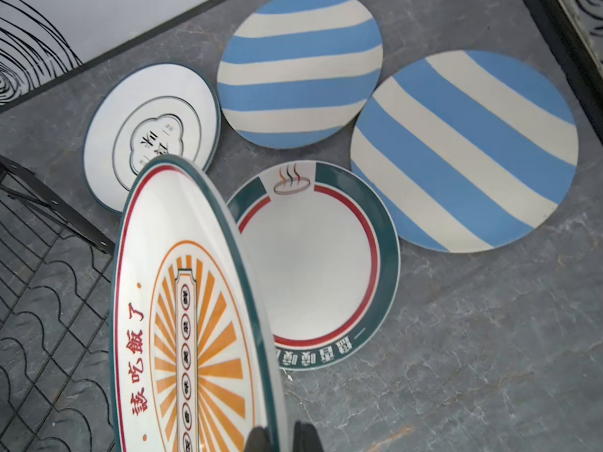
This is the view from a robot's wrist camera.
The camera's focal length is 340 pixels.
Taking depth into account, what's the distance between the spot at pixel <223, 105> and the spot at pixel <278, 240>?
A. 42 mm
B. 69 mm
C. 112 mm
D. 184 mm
D
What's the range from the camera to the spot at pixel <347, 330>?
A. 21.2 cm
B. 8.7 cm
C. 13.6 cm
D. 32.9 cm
D
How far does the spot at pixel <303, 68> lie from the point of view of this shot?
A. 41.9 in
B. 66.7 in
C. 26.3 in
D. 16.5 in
D
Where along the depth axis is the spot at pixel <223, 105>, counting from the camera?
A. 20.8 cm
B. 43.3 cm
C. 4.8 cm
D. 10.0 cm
B
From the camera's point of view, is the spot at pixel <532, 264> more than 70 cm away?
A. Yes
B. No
B
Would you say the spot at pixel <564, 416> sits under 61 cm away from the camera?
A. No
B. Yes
B
